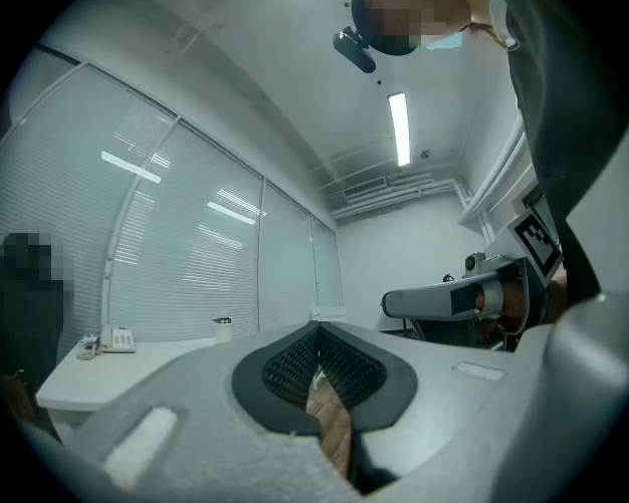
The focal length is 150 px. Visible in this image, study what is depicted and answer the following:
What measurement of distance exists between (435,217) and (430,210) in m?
0.20

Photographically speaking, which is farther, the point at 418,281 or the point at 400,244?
the point at 400,244

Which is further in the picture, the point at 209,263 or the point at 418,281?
the point at 418,281

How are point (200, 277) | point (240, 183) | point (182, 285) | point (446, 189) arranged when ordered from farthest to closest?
point (446, 189) > point (240, 183) > point (200, 277) > point (182, 285)

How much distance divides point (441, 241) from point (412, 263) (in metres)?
0.78

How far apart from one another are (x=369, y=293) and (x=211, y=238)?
9.639ft

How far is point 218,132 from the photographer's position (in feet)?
3.80

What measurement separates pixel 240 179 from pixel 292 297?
4.801ft

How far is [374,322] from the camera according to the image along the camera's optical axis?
111.17 inches

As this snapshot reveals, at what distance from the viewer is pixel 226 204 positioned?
4.016 feet

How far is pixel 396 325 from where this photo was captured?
262.4 cm

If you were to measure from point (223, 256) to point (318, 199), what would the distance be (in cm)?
239.2

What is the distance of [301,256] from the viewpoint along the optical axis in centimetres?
213.7

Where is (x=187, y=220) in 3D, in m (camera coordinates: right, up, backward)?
(-0.920, 0.223, -0.895)

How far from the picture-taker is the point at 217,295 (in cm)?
101.2

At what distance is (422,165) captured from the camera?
99.44 inches

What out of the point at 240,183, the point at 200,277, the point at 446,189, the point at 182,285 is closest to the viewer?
the point at 182,285

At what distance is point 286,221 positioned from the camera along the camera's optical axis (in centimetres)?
199.2

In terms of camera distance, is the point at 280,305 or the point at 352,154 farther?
the point at 352,154

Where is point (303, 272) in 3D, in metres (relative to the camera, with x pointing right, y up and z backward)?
(-0.148, -0.296, -2.097)

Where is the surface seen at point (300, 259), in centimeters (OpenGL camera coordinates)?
(-19.0, -11.3, -211.0)

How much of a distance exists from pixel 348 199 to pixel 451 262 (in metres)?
2.52

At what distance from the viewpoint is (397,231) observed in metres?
3.05
